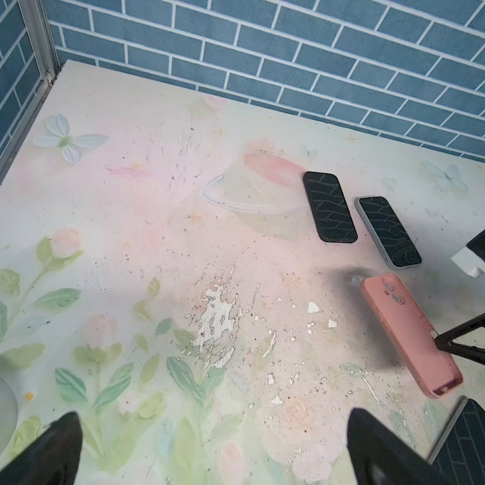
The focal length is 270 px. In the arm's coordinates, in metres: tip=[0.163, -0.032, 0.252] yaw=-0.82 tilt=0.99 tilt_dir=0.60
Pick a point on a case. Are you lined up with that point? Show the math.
Case: at (406, 332)
Spot straight below the gripper: (161, 425)
Error right in the picture ≈ 0.293 m
Error up in the picture ≈ 0.093 m
Picture right, in the arm's axes = (cos(yaw), sin(yaw)) = (cos(-0.82), sin(-0.82)) = (0.682, -0.731)
Picture up, in the arm's axes = (-sin(yaw), cos(yaw)) = (0.731, 0.682)
Move = error right * picture right + error up * picture up = 0.293 * (0.682, -0.731) + 0.093 * (0.731, 0.682) = (0.268, -0.151) m
Goal = tip + move = (0.163, -0.032) + (0.268, -0.151) = (0.431, -0.183) m
Length of the move = sqrt(0.268^2 + (-0.151)^2) = 0.308 m
Lined up (within 0.02 m)? 0.308 >= 0.02, so no
